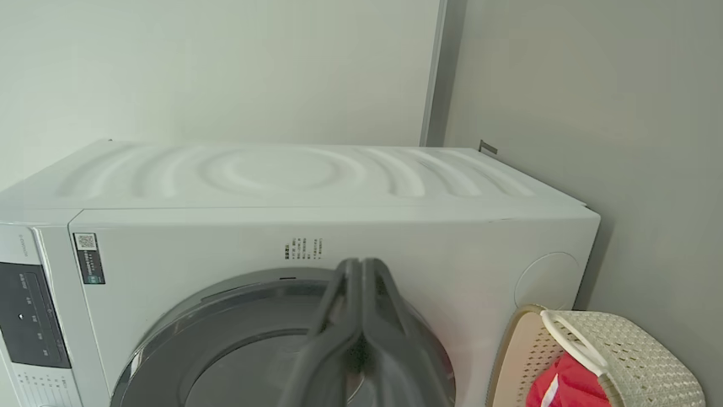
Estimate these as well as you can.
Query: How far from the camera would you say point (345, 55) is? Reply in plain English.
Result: The distance from the camera to point (345, 55) is 874 mm.
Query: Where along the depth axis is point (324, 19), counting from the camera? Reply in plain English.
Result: The z-distance from the camera to point (324, 19) is 852 mm.
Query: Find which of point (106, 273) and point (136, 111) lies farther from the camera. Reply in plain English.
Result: Comparing how far point (106, 273) and point (136, 111) are from the camera, the farther is point (136, 111).
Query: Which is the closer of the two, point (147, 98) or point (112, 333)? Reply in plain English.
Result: Checking point (147, 98) against point (112, 333), the one with less depth is point (112, 333).
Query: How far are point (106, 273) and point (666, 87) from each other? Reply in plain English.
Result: Between point (106, 273) and point (666, 87), the distance is 588 mm.
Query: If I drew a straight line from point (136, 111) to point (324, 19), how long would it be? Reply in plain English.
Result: The estimated distance from point (324, 19) to point (136, 111) is 442 mm.
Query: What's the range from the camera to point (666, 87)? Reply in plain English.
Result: Relative to the camera, point (666, 87) sits at a depth of 433 mm.
